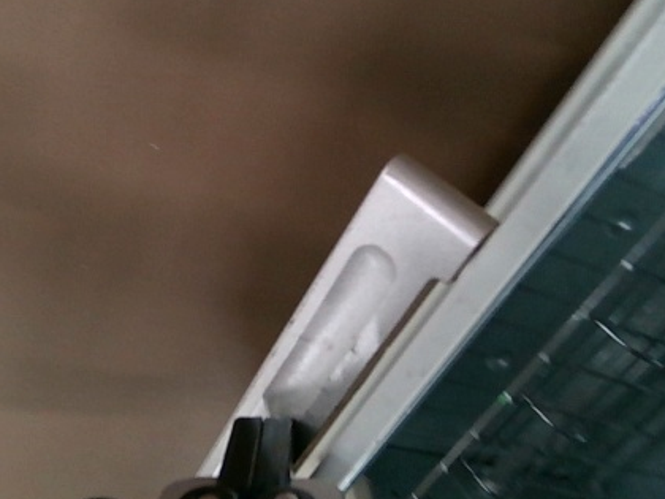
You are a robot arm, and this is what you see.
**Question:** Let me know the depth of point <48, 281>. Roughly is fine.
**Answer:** 283 mm

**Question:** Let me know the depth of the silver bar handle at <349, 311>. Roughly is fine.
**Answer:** 150 mm

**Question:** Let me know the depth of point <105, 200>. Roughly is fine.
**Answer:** 264 mm

